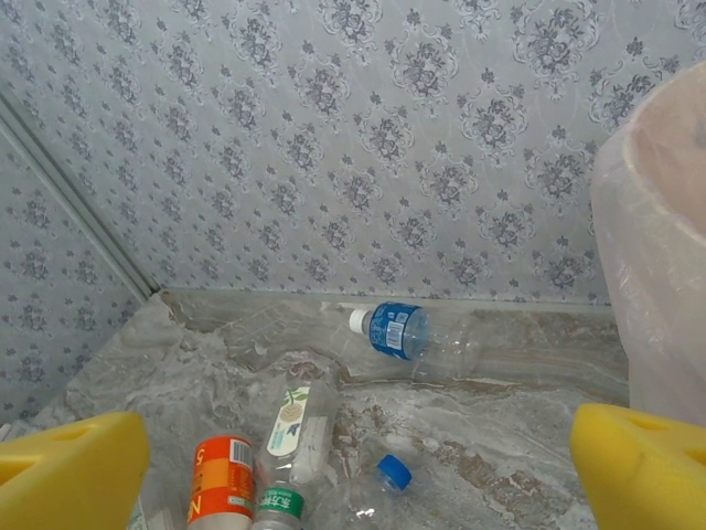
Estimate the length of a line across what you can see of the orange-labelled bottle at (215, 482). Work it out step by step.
Physical size ≈ 5.8 cm
Endpoints: (192, 482), (254, 482)
Apparent size = 254 - 192 = 62 px
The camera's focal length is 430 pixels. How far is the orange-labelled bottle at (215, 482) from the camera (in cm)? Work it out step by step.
Distance = focal length × physical size / apparent size = 430 × 5.8 / 62 = 40.2 cm
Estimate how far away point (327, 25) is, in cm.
42.4
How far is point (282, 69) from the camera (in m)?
0.472
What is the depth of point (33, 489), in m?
0.063
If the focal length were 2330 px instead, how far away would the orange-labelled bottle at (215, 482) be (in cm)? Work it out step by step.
Distance = focal length × physical size / apparent size = 2330 × 5.8 / 62 = 218.0 cm
